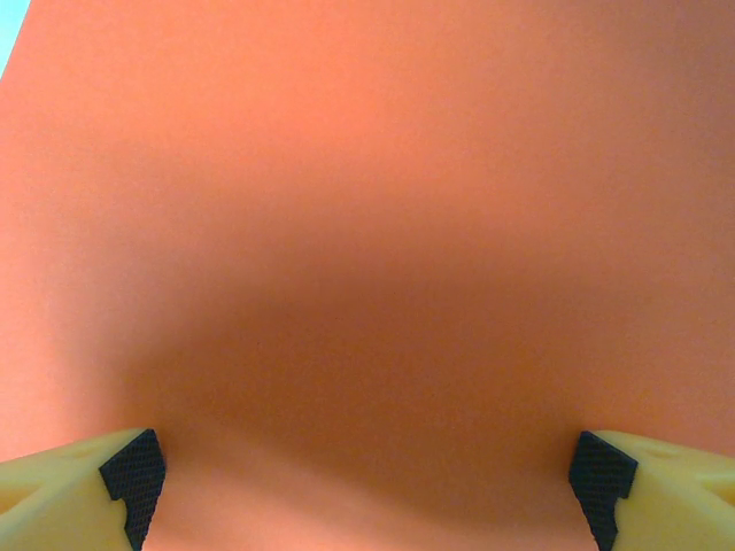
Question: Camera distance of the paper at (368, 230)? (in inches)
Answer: It's roughly 3.3 in from the lens.

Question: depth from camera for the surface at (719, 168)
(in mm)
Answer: I'd say 81 mm.

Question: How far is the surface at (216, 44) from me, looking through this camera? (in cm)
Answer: Around 8.0 cm.

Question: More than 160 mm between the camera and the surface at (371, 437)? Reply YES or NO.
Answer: NO

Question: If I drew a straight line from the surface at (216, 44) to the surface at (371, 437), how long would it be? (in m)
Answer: The distance is about 0.080 m.

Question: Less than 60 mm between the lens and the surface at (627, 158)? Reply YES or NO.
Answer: NO

